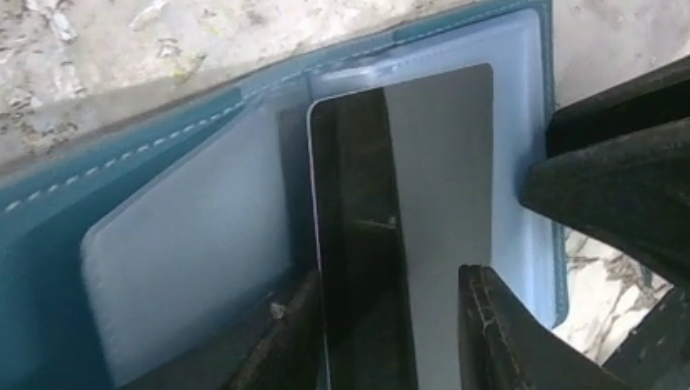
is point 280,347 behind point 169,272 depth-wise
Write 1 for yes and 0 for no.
0
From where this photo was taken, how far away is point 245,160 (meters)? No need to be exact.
I'd say 0.14 m.
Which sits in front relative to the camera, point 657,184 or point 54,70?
It looks like point 54,70 is nearer.
